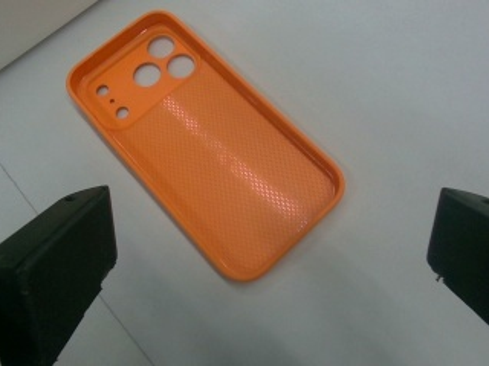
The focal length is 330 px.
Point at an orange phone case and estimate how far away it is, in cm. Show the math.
Position in the image: (245, 183)
Edge pixels: (151, 189), (252, 88)
Apparent span = sqrt((252 - 151)**2 + (189 - 88)**2) = 143 px
True span ~ 7.7 cm
Distance from the camera = focal length * true span / apparent span = 330 * 7.7 / 143 = 17.8 cm
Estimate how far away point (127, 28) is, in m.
0.197
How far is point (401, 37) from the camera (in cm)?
19.1
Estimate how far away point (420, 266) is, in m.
0.154
